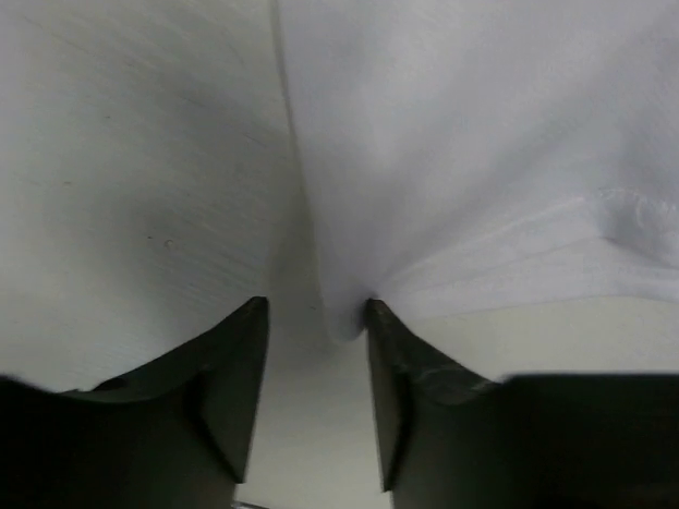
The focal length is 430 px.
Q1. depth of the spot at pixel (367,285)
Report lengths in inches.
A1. 6 inches

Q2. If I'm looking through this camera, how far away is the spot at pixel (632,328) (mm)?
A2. 181 millimeters

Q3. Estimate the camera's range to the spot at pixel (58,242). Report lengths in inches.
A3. 5 inches

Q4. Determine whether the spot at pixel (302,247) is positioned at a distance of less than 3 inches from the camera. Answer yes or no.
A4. no

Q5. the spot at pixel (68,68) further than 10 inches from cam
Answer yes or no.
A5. no

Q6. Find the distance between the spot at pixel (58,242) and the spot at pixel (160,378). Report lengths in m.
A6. 0.09 meters

